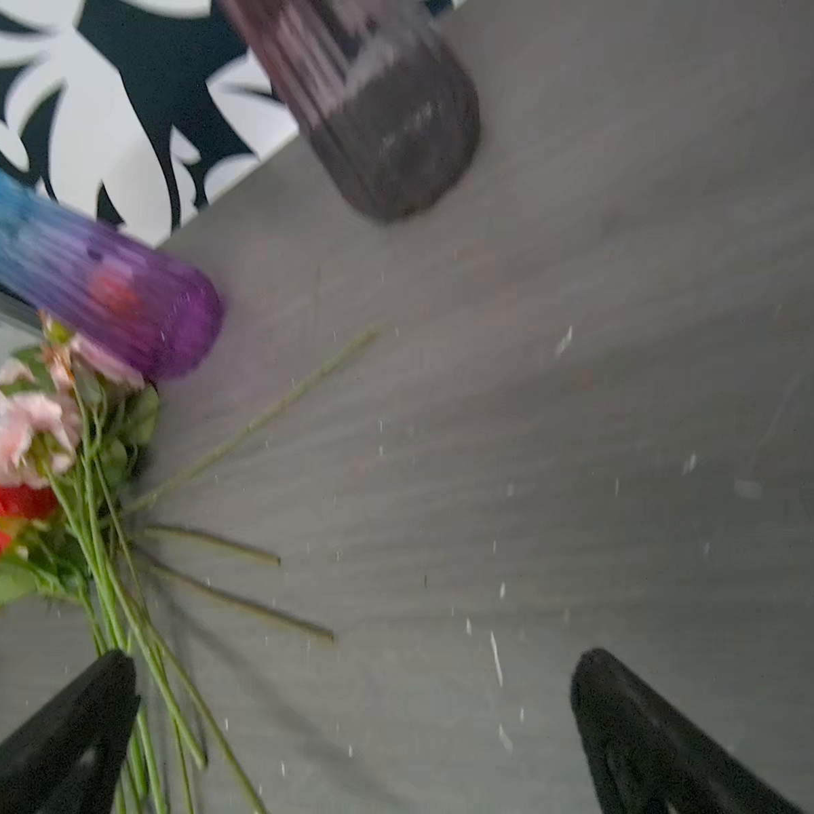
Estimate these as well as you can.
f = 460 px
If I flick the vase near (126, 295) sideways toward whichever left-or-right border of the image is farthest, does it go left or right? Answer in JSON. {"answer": "right"}
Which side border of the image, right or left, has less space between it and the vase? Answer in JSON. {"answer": "left"}
